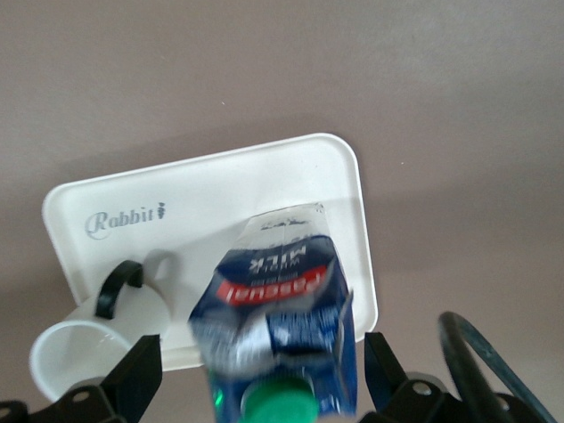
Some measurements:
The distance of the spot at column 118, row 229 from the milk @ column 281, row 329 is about 0.257m.
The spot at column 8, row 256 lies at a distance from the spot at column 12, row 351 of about 0.121m.
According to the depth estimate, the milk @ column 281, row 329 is 0.155m from the camera.
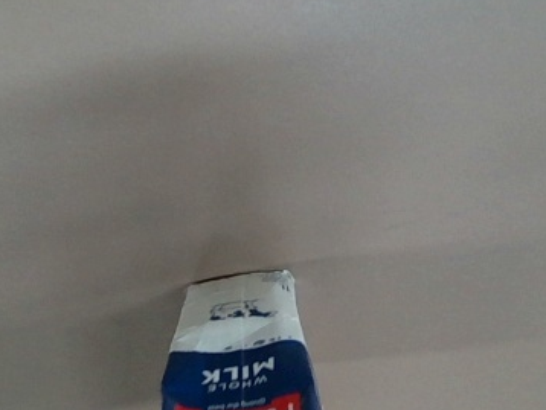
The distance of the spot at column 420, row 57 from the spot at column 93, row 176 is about 0.218m.
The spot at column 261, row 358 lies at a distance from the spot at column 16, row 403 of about 0.251m.
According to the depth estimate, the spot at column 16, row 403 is 0.432m from the camera.
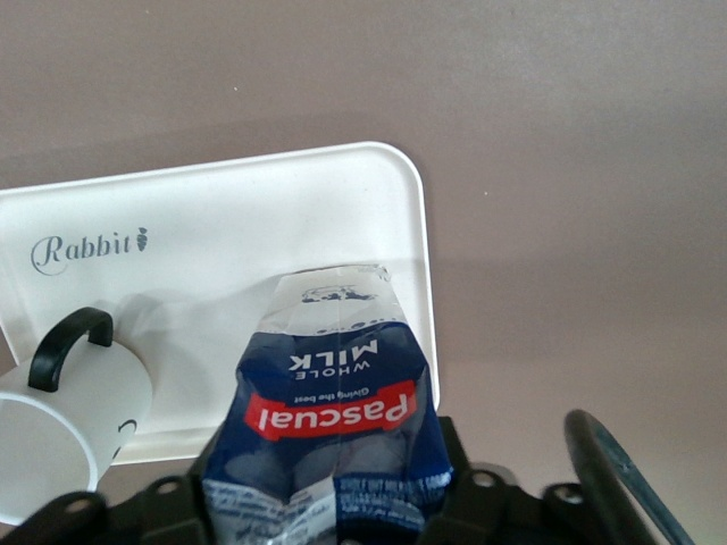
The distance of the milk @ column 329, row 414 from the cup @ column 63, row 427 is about 0.207m.
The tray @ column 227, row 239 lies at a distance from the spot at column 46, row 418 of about 0.148m.
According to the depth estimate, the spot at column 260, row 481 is 0.107m from the camera.
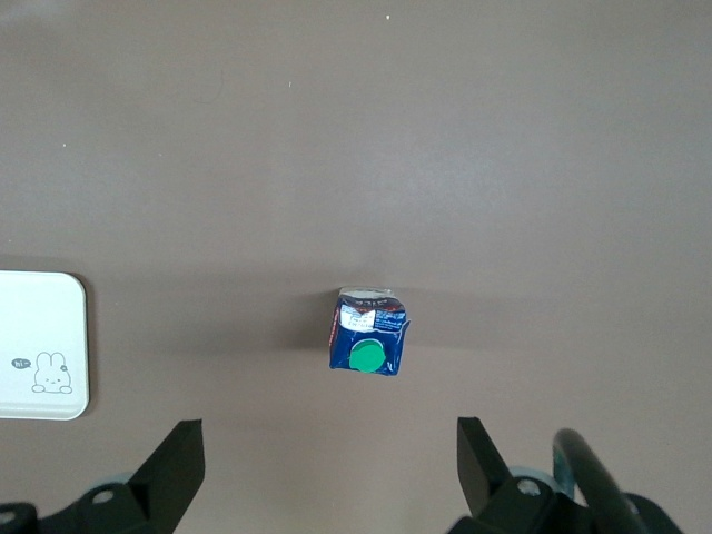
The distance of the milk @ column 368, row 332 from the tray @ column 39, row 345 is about 0.528m.
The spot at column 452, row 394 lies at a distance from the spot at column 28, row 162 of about 0.687m.
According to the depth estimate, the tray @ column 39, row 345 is 0.627m from the camera.
